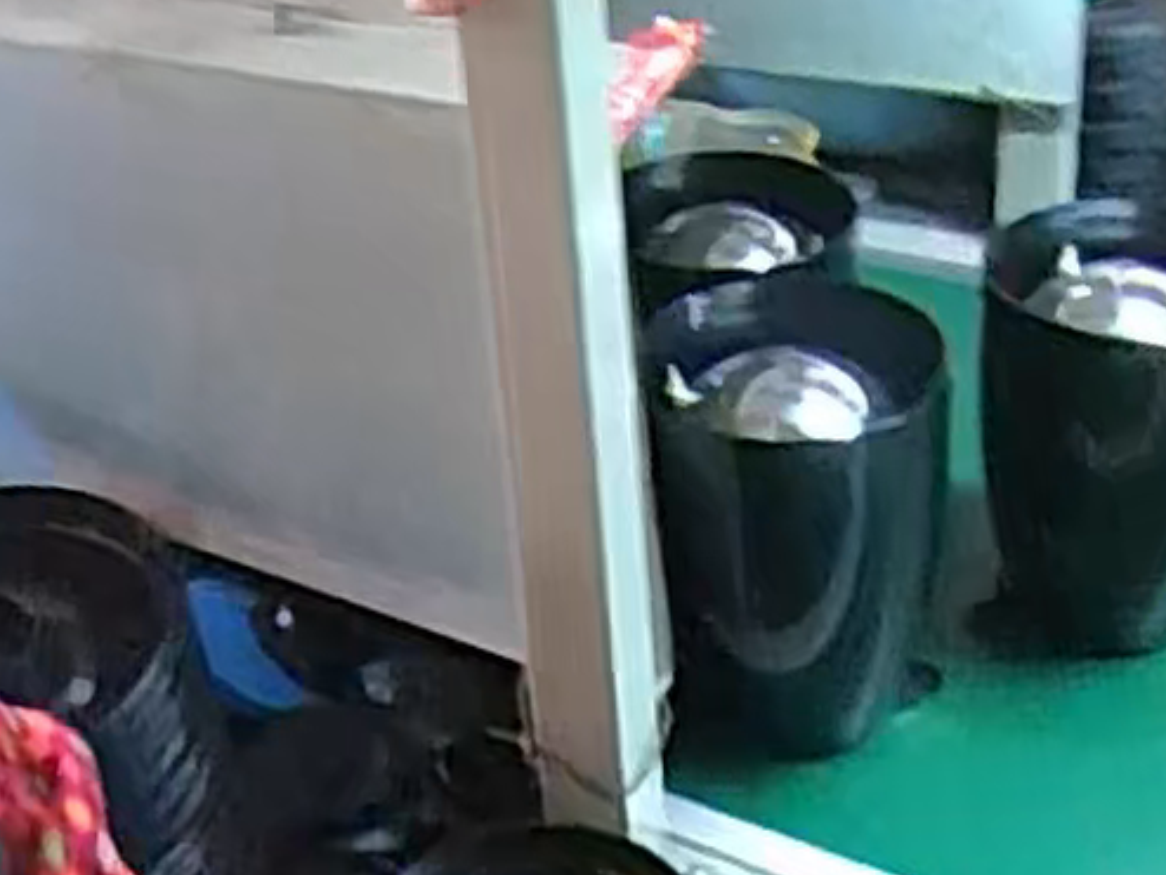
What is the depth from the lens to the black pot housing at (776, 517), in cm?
73.6
